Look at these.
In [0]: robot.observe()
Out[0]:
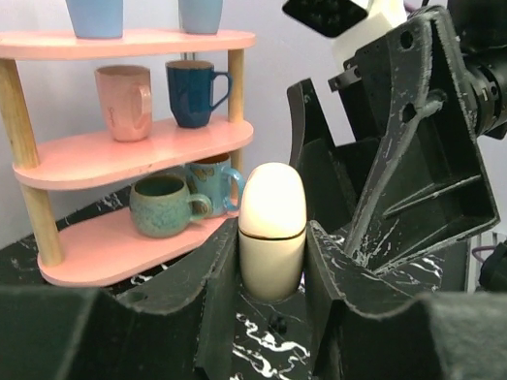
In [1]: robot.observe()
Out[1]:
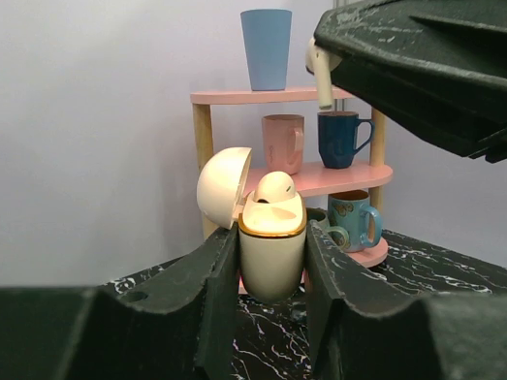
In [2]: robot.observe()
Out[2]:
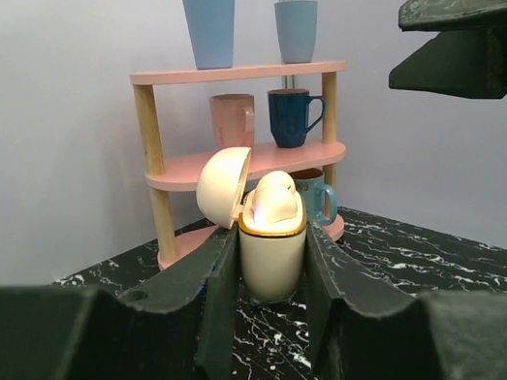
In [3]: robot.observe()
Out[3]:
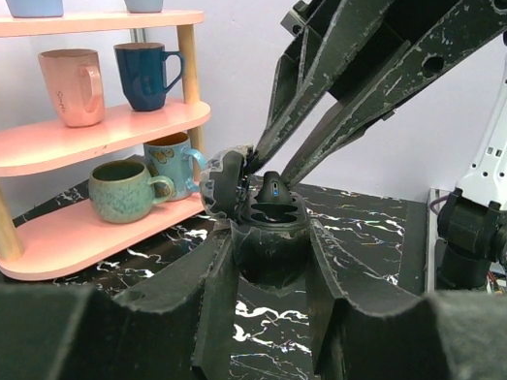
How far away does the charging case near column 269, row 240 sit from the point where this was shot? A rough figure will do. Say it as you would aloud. Four inches.
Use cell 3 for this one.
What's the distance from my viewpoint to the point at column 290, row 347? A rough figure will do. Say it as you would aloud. Eighteen inches.
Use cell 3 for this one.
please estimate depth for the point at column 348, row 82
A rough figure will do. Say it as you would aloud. Six inches.
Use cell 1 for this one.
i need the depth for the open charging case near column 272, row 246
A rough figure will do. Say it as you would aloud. Five inches.
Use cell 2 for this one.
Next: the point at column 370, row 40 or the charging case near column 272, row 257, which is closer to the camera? The charging case near column 272, row 257.
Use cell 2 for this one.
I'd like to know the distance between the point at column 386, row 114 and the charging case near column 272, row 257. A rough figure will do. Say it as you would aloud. Thirty-three inches.
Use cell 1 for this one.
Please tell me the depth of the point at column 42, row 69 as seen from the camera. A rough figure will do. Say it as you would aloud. Twenty-four inches.
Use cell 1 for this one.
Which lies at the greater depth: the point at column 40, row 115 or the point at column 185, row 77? The point at column 185, row 77.
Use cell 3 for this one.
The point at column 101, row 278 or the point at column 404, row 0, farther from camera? The point at column 101, row 278.
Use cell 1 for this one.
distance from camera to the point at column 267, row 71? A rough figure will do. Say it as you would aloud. Twenty-five inches.
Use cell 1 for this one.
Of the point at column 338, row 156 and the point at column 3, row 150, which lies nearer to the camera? The point at column 3, row 150.
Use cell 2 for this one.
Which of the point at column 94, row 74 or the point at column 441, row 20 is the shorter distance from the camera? The point at column 441, row 20.
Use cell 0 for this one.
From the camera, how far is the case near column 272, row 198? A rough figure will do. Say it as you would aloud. Five inches.
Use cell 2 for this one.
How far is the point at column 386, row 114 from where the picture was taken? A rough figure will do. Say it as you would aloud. Thirty-four inches.
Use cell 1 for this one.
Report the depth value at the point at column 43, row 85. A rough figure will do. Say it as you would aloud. Twenty-five inches.
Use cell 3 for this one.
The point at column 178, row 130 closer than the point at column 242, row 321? No.
